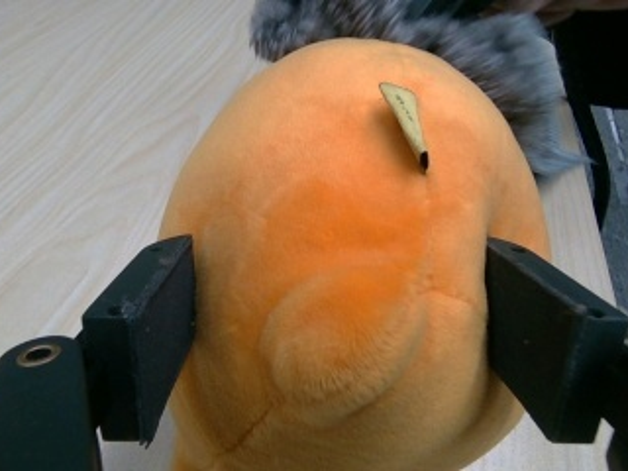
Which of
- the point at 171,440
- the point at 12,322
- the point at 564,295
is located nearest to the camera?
the point at 564,295

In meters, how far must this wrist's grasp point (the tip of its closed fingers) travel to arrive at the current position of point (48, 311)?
0.132

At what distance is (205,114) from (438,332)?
23.7 centimetres

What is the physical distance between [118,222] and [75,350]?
0.160 meters

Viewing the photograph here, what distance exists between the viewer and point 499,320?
0.279 ft

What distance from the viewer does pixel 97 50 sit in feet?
1.069

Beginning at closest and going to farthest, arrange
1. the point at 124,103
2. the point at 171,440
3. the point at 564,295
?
1. the point at 564,295
2. the point at 171,440
3. the point at 124,103

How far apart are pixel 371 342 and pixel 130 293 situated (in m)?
0.041

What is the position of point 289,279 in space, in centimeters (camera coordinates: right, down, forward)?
(-0.5, 0.8, 7.8)

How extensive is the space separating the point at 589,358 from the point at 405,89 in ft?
0.181

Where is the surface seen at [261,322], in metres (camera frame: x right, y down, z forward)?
(-0.010, 0.016, 0.080)

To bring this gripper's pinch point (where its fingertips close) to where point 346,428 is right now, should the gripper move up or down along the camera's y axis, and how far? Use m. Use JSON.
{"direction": "down", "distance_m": 0.028}

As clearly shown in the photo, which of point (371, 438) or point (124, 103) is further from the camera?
point (124, 103)

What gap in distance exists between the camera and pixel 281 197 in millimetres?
81

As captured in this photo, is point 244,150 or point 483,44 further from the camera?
point 483,44

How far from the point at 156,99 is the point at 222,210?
0.233 metres

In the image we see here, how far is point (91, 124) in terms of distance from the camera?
260mm

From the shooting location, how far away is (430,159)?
0.081 m

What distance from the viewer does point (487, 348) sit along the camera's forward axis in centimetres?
8.8

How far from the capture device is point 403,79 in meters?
0.086

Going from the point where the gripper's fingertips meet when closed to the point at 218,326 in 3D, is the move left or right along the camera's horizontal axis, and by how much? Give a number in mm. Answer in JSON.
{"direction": "left", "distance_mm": 23}

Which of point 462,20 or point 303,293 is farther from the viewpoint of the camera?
point 462,20

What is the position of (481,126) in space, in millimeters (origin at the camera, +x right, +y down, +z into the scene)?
(34, -22, 88)

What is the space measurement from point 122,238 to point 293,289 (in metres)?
0.153

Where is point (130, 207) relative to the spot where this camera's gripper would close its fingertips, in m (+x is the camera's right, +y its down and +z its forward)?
(-0.099, -0.022, 0.101)

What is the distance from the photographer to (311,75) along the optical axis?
8.7 cm

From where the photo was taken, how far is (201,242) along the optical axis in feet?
0.291
